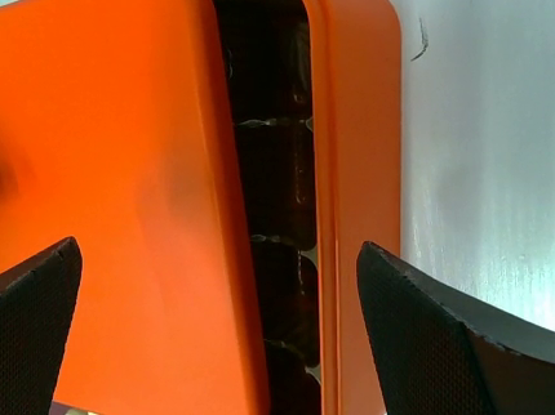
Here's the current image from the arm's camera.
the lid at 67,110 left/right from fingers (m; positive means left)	0.06
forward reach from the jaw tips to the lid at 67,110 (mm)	61
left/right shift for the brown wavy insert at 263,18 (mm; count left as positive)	-15
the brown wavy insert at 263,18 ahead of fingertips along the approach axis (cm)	7
